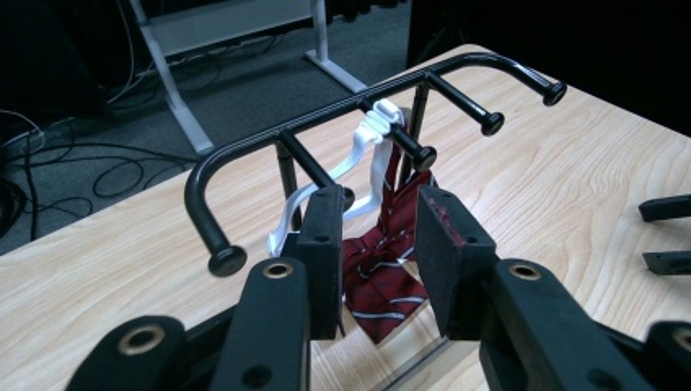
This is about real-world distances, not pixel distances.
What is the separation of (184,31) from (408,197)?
1.464 metres

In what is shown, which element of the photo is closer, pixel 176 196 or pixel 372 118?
pixel 372 118

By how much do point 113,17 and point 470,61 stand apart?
1.777 m

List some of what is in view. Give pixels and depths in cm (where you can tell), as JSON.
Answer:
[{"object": "white strap", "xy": [359, 155], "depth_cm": 17.0}, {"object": "black tube rack", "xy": [326, 114], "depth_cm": 17.1}, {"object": "dark red striped bow tie", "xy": [387, 269]}]

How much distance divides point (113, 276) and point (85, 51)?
5.349 feet

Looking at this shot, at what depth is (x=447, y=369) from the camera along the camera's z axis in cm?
26.8

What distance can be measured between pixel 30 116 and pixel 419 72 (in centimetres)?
181.5

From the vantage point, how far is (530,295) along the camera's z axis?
0.062 metres

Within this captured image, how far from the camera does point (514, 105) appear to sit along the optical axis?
0.492m

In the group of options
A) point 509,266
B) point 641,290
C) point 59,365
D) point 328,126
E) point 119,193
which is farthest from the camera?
point 119,193

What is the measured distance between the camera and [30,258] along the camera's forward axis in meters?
0.337

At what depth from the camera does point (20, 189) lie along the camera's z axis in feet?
4.119

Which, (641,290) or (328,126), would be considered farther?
(328,126)

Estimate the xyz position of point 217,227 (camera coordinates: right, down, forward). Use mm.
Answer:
(-45, 12, 127)

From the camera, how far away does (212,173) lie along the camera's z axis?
5.79 inches

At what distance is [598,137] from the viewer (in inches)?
17.47

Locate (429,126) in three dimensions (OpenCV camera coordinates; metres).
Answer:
(0.112, -0.090, 0.464)

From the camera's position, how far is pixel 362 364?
262mm
